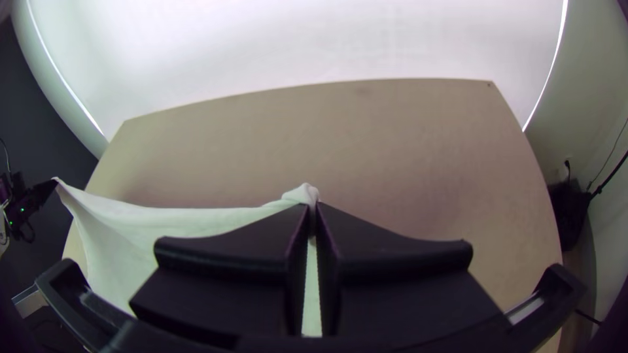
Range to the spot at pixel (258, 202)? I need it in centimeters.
It's 32 cm away.
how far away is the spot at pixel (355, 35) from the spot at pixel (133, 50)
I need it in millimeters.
Estimated: 604 mm.
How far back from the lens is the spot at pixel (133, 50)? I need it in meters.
Maybe 0.44 m.
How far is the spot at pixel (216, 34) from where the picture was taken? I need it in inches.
Roughly 17 in.
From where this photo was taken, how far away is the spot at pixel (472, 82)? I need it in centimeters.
Approximately 38 cm.
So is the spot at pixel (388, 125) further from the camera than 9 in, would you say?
yes
